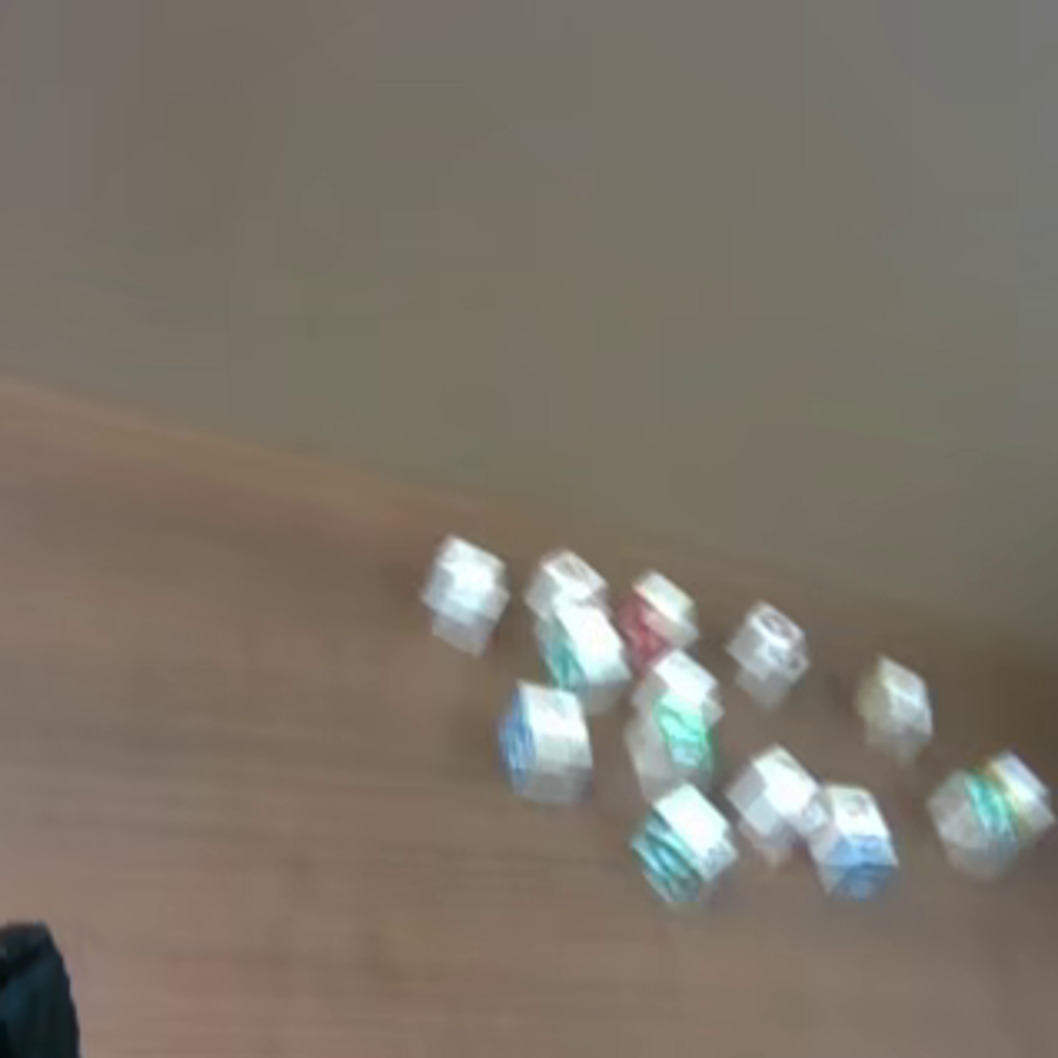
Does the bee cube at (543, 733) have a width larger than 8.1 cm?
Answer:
No.
